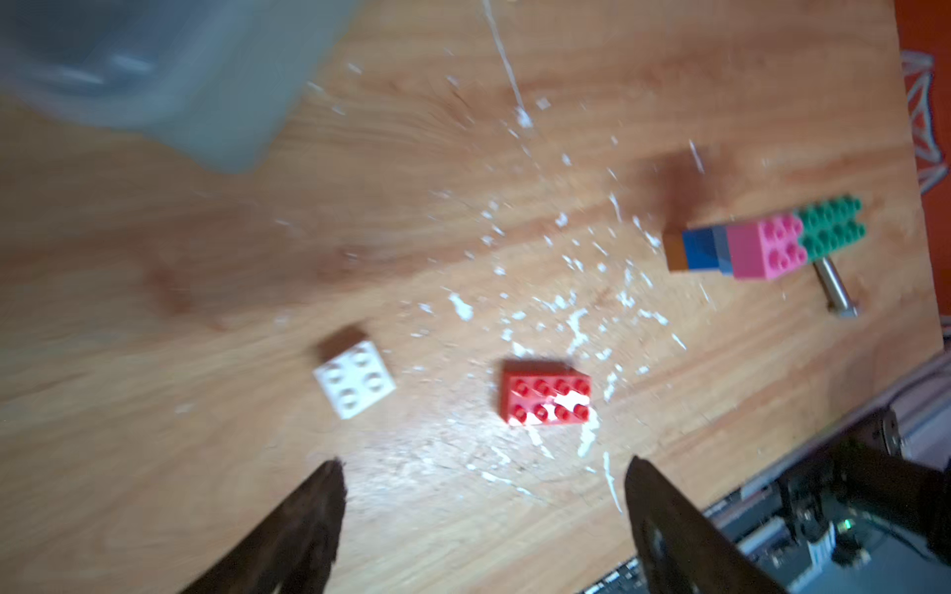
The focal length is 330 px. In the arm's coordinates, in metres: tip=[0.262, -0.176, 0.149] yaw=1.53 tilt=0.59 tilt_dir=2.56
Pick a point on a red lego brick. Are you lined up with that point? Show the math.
Red lego brick: at (540, 399)
Going straight down, the gripper lands at: (414, 374)
Error right in the image ≈ 0.086 m
Error up in the image ≈ -0.019 m
Image right, in the arm's axes = (cos(yaw), sin(yaw)) = (cos(1.53), sin(1.53)) = (0.041, 0.999)
Image up, in the arm's axes = (-sin(yaw), cos(yaw)) = (-0.999, 0.041)
Move = error right × image right + error up × image up = 0.086 × (0.041, 0.999) + (-0.019) × (-0.999, 0.041) = (0.023, 0.085) m
Goal = tip + move = (0.262, -0.176) + (0.023, 0.085) = (0.285, -0.091) m
Length of the move = √(0.023² + 0.085²) = 0.088 m
Lined up (within 0.02 m)? 0.088 ≥ 0.02, so no
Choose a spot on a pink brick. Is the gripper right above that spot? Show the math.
Pink brick: at (767, 252)
Going straight down, the gripper lands at: (414, 374)
Error right in the image ≈ 0.191 m
Error up in the image ≈ 0.073 m
Image right, in the arm's axes = (cos(yaw), sin(yaw)) = (cos(1.53), sin(1.53)) = (0.041, 0.999)
Image up, in the arm's axes = (-sin(yaw), cos(yaw)) = (-0.999, 0.041)
Move = error right × image right + error up × image up = 0.191 × (0.041, 0.999) + 0.073 × (-0.999, 0.041) = (-0.065, 0.194) m
Goal = tip + move = (0.262, -0.176) + (-0.065, 0.194) = (0.197, 0.018) m
Length of the move = √((-0.065)² + 0.194²) = 0.205 m
Lined up (within 0.02 m)? 0.205 ≥ 0.02, so no
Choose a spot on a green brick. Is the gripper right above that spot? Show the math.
Green brick: at (830, 227)
Going straight down, the gripper lands at: (414, 374)
Error right in the image ≈ 0.255 m
Error up in the image ≈ 0.090 m
Image right, in the arm's axes = (cos(yaw), sin(yaw)) = (cos(1.53), sin(1.53)) = (0.041, 0.999)
Image up, in the arm's axes = (-sin(yaw), cos(yaw)) = (-0.999, 0.041)
Move = error right × image right + error up × image up = 0.255 × (0.041, 0.999) + 0.090 × (-0.999, 0.041) = (-0.079, 0.258) m
Goal = tip + move = (0.262, -0.176) + (-0.079, 0.258) = (0.183, 0.082) m
Length of the move = √((-0.079)² + 0.258²) = 0.270 m
Lined up (within 0.02 m)? 0.270 ≥ 0.02, so no
